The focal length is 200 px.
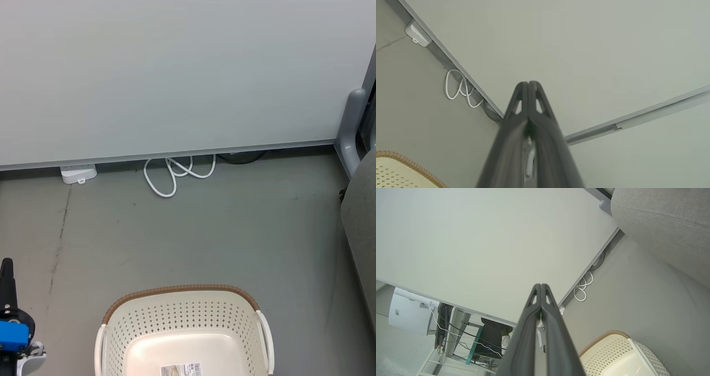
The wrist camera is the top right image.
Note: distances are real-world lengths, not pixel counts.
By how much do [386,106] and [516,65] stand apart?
432 millimetres

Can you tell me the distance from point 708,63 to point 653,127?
13.26 inches

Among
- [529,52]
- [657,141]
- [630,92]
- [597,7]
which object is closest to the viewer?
[597,7]

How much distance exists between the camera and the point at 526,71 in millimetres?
778

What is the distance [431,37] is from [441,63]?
0.122 metres

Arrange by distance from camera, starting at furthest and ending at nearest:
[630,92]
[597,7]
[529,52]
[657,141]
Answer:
[657,141], [630,92], [529,52], [597,7]

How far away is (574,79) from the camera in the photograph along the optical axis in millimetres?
792

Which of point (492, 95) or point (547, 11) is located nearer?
point (547, 11)

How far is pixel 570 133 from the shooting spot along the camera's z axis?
3.178 feet

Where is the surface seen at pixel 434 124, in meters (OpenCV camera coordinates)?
(-0.364, 0.100, 0.665)

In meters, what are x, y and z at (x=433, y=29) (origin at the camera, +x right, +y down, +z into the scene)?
(-0.400, -0.236, 0.689)

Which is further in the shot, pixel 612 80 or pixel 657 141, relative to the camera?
pixel 657 141

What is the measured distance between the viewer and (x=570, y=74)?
0.777m

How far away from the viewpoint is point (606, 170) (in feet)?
3.664

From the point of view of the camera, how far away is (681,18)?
636mm

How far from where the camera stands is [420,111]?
63.5 centimetres

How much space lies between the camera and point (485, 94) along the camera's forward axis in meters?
0.852

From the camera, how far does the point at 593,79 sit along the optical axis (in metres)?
0.789

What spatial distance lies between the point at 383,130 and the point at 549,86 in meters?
0.555

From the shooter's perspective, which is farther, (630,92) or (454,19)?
(630,92)

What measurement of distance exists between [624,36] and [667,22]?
5.52 inches

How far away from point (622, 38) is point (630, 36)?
0.025 m

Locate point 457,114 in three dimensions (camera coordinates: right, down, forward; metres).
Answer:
(-0.331, 0.077, 0.775)
